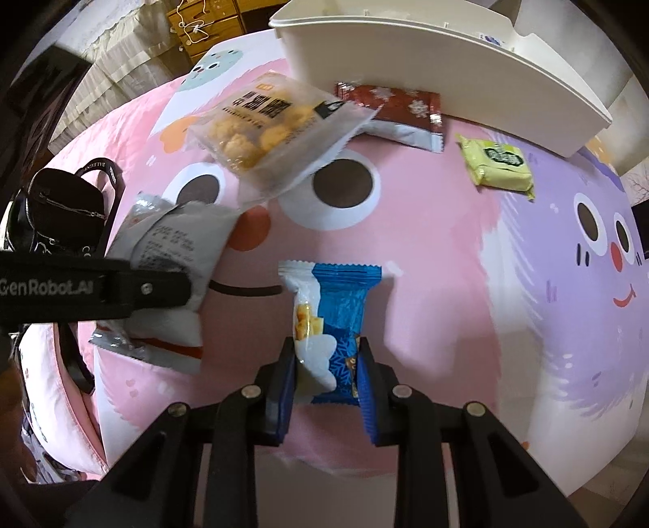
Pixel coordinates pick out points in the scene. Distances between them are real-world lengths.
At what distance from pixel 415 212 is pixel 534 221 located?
0.337 ft

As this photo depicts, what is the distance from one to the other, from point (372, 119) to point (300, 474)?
0.236 m

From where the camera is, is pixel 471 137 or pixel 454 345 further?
pixel 471 137

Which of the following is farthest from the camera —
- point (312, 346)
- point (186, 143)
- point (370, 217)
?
point (186, 143)

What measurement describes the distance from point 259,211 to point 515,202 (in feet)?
0.618

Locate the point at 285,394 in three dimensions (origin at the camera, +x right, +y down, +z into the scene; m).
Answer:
(-0.014, 0.040, 0.079)

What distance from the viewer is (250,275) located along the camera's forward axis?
0.147 metres

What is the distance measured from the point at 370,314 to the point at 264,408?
3.16 inches

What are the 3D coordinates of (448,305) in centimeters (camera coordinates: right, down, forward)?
(7.1, 1.5, 13.1)

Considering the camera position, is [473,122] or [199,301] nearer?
[199,301]

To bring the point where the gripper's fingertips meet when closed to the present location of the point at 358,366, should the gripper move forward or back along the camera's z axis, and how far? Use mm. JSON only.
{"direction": "back", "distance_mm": 27}

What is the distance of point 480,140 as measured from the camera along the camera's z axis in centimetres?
13.8

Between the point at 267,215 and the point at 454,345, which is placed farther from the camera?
the point at 267,215

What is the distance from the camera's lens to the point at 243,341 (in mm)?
138

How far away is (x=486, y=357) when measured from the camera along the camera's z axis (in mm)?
122

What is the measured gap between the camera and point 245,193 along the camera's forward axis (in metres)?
0.131

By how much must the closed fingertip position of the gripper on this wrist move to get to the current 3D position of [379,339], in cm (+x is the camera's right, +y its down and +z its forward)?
(2.8, -0.3, 0.2)

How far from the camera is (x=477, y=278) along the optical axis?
13.3 centimetres

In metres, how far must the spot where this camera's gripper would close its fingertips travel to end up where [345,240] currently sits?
0.063

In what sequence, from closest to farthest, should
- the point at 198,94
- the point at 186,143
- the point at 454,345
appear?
1. the point at 454,345
2. the point at 186,143
3. the point at 198,94

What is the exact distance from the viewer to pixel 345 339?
0.107 m

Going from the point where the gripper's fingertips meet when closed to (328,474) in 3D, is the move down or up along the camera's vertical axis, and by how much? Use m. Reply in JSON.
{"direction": "down", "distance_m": 0.081}

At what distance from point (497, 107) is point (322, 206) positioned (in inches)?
6.83

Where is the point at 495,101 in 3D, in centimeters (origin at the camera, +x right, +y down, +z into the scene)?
(13.7, -14.2, 12.4)

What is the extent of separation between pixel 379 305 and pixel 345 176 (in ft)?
0.286

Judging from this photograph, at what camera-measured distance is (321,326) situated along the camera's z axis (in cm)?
10.8

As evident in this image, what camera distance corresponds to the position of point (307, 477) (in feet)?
0.382
